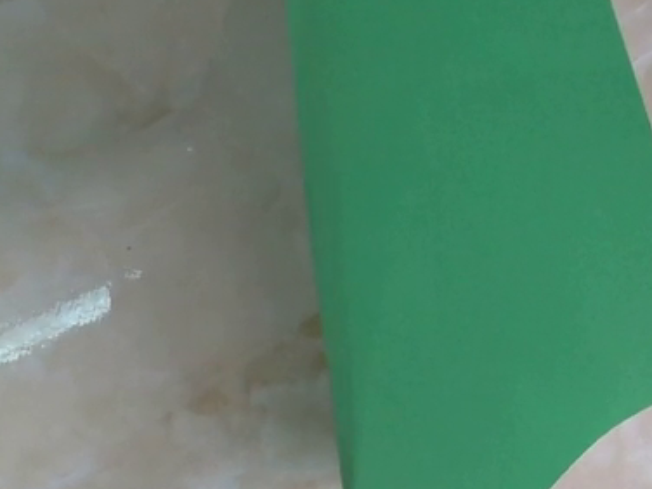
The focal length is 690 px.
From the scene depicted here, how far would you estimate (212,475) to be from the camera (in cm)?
18.4

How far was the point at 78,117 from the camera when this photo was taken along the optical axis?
17.1 cm

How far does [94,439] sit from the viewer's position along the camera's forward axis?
0.18 m

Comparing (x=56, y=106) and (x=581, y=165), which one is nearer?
(x=56, y=106)

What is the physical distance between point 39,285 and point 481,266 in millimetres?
117

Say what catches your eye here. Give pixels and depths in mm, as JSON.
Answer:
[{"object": "paper", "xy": [482, 196], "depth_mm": 189}]

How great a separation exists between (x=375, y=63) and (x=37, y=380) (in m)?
0.12

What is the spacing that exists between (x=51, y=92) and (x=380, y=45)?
83 mm

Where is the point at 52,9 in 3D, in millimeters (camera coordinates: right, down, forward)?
(-65, -56, 168)

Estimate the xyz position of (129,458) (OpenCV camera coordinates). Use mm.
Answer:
(-52, 57, 180)

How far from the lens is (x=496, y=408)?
195mm

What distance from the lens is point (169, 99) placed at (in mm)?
175

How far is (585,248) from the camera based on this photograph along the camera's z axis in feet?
0.65

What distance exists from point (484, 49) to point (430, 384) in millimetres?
93

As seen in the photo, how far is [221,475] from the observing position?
0.18 m

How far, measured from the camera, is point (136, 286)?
0.18 meters
